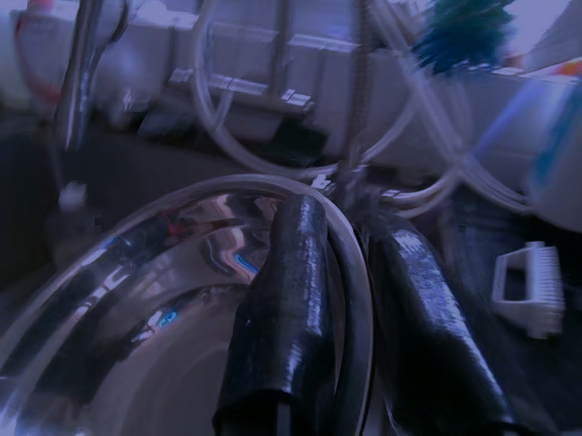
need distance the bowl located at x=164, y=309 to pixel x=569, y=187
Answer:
301mm.
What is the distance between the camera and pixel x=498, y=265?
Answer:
275mm.
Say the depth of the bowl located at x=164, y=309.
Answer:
173mm.
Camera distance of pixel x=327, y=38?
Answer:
408mm.
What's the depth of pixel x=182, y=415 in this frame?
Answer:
141mm.
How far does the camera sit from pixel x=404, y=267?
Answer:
67mm.
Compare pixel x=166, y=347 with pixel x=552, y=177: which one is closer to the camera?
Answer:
Pixel x=166, y=347.
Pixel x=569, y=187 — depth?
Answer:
281mm.
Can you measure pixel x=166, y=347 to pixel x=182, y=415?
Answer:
31mm.
